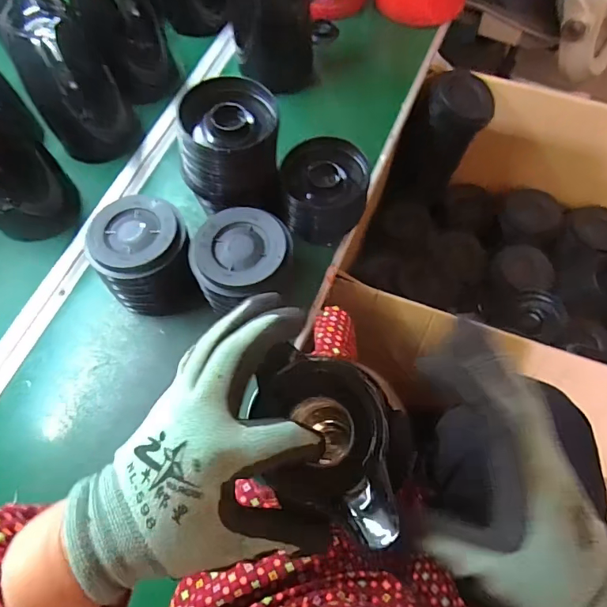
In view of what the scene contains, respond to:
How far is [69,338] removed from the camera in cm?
59.3

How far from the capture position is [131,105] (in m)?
0.735

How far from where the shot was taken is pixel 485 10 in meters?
1.280

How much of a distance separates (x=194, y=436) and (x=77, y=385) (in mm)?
424

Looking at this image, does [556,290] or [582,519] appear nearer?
[582,519]

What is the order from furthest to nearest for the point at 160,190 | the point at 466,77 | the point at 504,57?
the point at 504,57, the point at 466,77, the point at 160,190

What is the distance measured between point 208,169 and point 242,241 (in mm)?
117

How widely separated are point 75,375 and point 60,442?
0.085 meters

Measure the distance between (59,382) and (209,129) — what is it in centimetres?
37.6

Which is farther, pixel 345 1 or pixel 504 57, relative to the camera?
pixel 504 57

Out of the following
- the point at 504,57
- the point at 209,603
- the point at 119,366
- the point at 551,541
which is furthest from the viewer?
the point at 504,57

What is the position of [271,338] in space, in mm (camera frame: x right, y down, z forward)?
(-18, 20, 250)

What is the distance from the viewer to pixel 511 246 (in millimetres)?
928

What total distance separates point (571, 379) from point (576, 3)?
981mm

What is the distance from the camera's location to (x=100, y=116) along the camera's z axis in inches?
26.20

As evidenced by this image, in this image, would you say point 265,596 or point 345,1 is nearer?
point 265,596

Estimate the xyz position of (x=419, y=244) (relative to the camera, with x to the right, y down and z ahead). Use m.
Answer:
(0.228, -0.116, 0.872)

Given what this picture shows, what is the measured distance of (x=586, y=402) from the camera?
66.0 cm

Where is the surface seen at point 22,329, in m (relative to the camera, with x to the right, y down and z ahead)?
(-0.385, 0.036, 0.596)

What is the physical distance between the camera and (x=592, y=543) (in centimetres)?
21.8

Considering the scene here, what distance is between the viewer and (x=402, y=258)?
2.854 feet

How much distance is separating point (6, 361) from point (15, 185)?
236 millimetres

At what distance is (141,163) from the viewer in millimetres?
716
